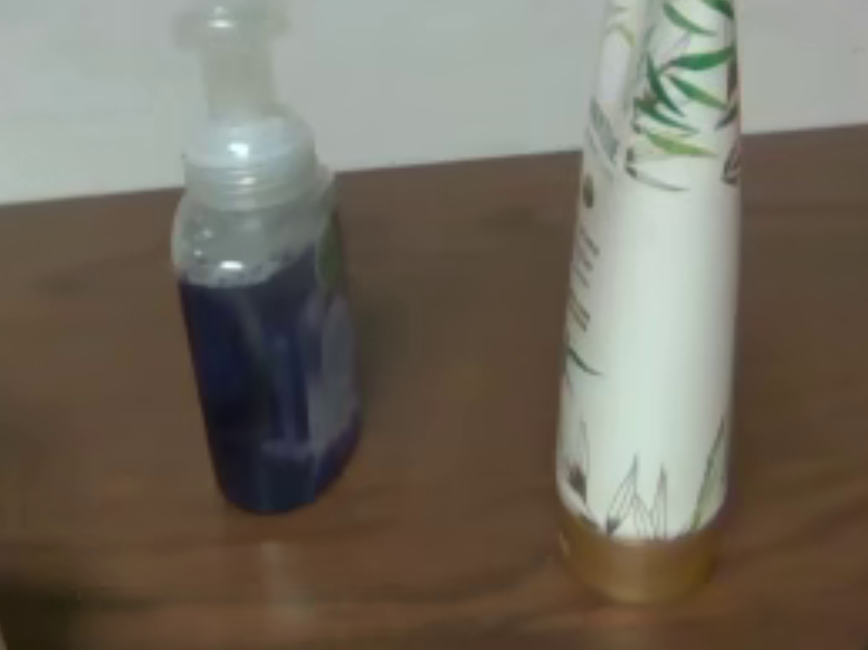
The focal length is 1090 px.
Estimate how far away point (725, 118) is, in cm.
24.9
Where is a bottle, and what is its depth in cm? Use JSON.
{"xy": [259, 246], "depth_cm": 32.6}
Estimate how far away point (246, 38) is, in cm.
32.9
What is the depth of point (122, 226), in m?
0.581
